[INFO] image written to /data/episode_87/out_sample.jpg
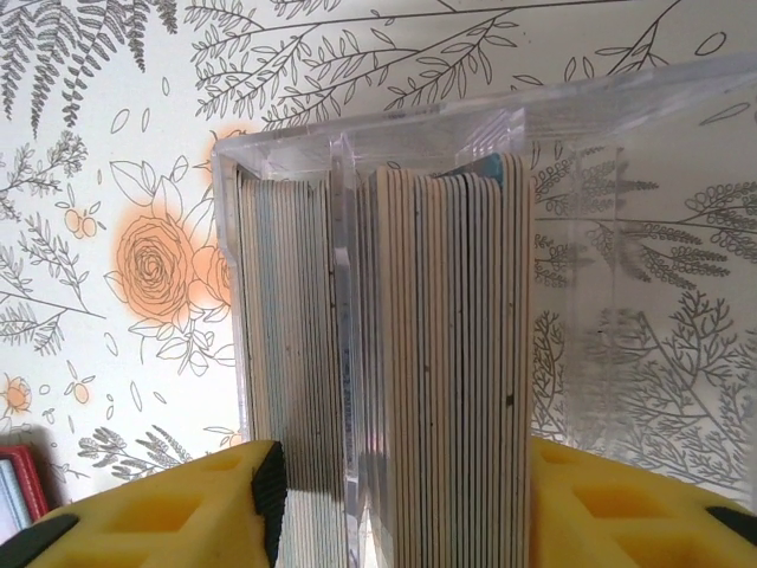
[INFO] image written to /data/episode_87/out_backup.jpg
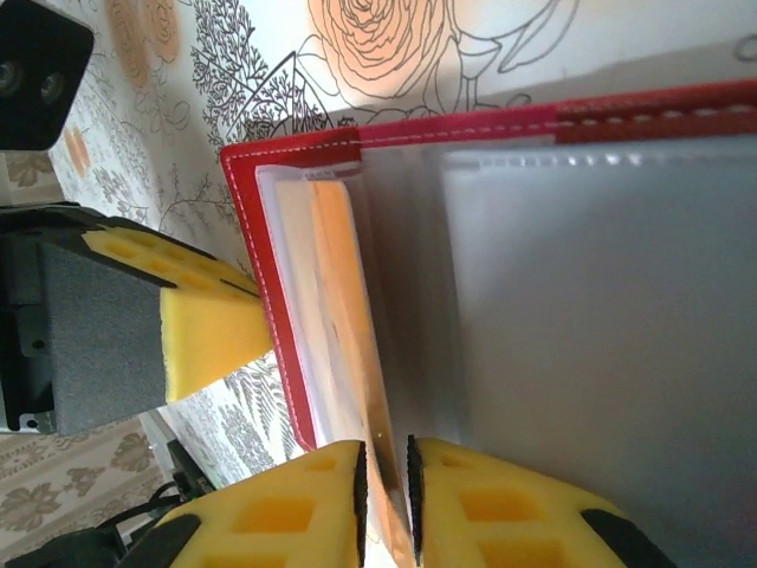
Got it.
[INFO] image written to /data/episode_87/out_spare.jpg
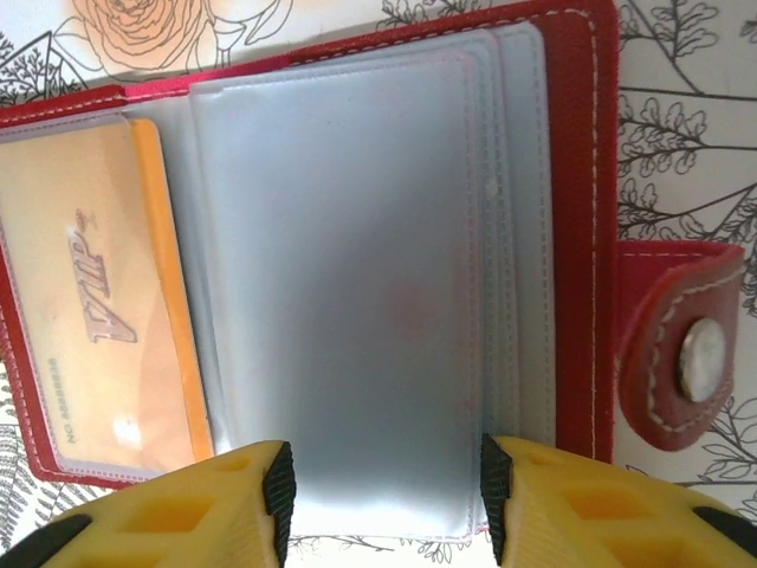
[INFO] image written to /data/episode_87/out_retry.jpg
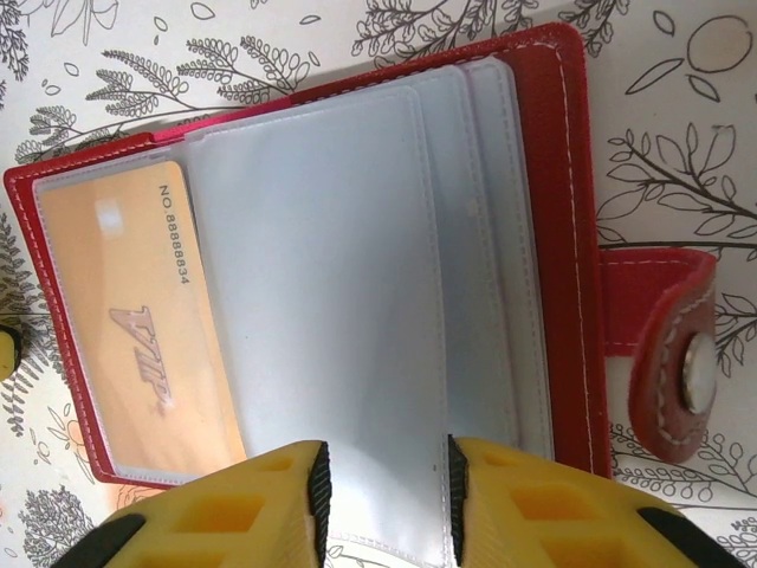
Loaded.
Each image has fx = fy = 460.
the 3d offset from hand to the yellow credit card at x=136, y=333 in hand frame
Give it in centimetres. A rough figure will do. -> left: 7; up: 0; forward: 4
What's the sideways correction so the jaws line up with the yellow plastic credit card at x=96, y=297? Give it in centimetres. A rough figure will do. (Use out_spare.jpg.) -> left: 7
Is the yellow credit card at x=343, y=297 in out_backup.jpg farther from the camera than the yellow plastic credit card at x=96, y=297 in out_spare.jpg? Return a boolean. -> false
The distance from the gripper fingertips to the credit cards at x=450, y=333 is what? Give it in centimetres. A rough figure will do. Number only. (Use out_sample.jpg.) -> 4
